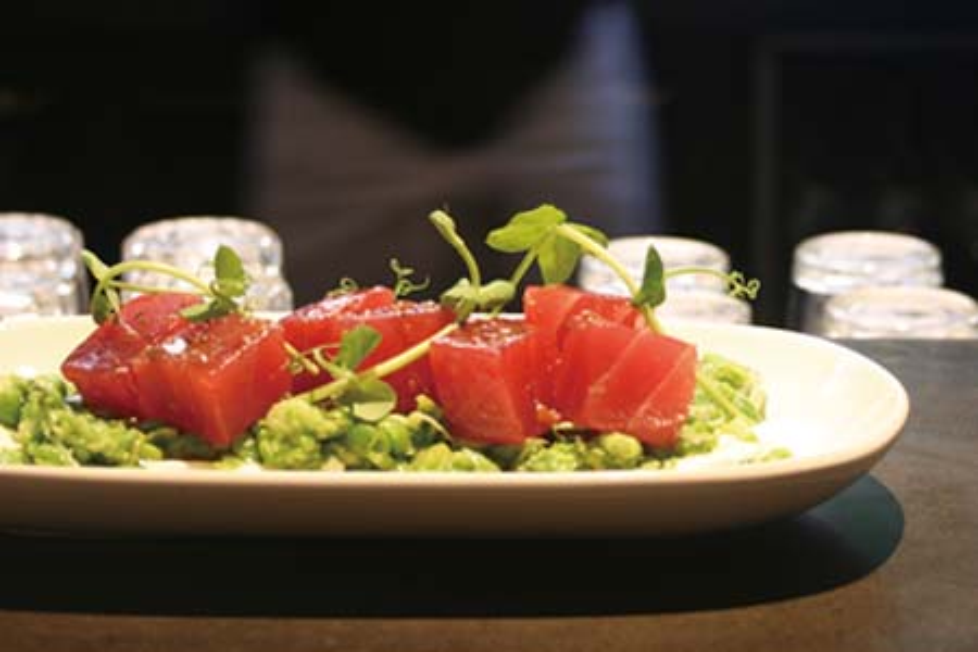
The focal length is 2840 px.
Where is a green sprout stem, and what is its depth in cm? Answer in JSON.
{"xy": [377, 368], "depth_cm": 79.9}
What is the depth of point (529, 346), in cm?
80.4
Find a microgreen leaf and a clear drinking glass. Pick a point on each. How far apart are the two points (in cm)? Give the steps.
Microgreen leaf: at (524, 229), depth ≈ 82.5 cm
Clear drinking glass: at (201, 253), depth ≈ 110.8 cm
Gap in the image plane ≈ 12.3 cm
Depth gap = 110.8 - 82.5 = 28.3 cm
Distance = sqrt(gap in the image plane^2 + depth gap^2) = sqrt(12.3^2 + 28.3^2) = 30.9 cm
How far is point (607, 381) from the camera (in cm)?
79.6
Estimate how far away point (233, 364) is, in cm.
79.6
